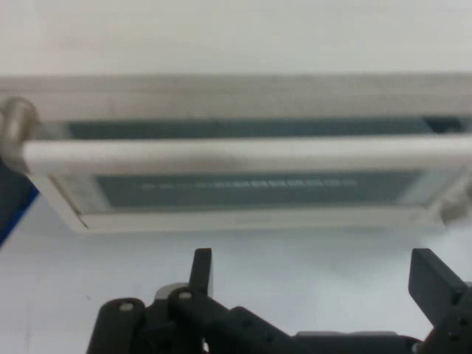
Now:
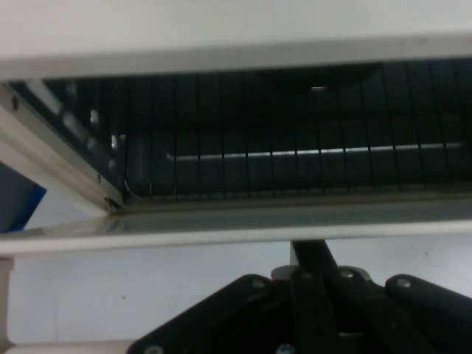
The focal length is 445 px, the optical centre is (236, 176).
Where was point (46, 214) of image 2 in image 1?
[27, 230]
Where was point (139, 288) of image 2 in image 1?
[103, 287]
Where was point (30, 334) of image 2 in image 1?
[7, 324]
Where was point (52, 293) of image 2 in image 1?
[28, 291]
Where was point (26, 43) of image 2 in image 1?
[60, 71]
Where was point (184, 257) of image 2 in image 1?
[142, 261]
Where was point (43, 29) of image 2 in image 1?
[70, 64]
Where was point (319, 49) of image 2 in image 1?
[226, 84]
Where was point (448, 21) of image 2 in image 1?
[294, 72]
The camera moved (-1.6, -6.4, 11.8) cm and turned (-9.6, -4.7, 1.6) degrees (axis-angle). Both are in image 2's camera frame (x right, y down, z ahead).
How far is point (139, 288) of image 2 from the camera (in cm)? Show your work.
In image 1: (103, 287)
Lens distortion: small
Without the rotation = (103, 287) rotated by (9.6, 4.7, -1.6) degrees = (147, 212)
Disparity in y = 212 - 288 = -76 px
Pixels from centre = 212 - 176 = 36 px
Depth = (focal length * move down - pixels from centre * move ahead) / disparity = (445 * (-6.4) - 36 * 11.8) / (-76) = (-2848 - 424.8) / (-76) = -3272.8 / (-76) = 43.1 cm
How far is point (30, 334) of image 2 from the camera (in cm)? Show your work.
In image 1: (7, 324)
Lens distortion: small
Without the rotation = (7, 324) rotated by (9.6, 4.7, -1.6) degrees = (62, 246)
Disparity in y = 246 - 334 = -88 px
Pixels from centre = 246 - 176 = 70 px
Depth = (focal length * move down - pixels from centre * move ahead) / disparity = (445 * (-6.4) - 70 * 11.8) / (-88) = (-2848 - 826) / (-88) = -3674 / (-88) = 41.8 cm
